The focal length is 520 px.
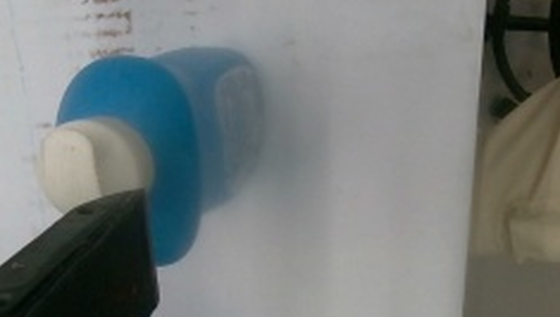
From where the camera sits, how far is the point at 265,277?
0.372 metres

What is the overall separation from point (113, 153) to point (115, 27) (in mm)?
216

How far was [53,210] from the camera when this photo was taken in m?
0.381

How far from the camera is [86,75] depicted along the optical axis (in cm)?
19.2

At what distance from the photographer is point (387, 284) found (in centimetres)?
36.2

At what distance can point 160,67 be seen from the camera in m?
0.191

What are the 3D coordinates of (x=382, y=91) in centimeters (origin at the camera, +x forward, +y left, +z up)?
(33.7, -6.8, 4.4)

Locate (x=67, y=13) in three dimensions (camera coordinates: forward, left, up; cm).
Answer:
(35.2, 13.6, 9.4)

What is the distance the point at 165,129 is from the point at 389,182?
0.203 metres

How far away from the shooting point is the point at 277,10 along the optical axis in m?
0.337

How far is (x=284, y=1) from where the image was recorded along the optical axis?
0.335m

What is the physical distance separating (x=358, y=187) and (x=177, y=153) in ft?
0.623

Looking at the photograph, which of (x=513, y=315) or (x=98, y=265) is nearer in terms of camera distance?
(x=98, y=265)

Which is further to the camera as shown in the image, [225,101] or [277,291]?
[277,291]

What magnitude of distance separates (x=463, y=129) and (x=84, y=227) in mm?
294

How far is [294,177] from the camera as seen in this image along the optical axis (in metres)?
0.357

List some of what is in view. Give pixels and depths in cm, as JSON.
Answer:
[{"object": "bottle", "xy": [182, 132], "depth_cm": 18.8}]

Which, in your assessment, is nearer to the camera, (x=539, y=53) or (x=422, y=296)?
(x=422, y=296)
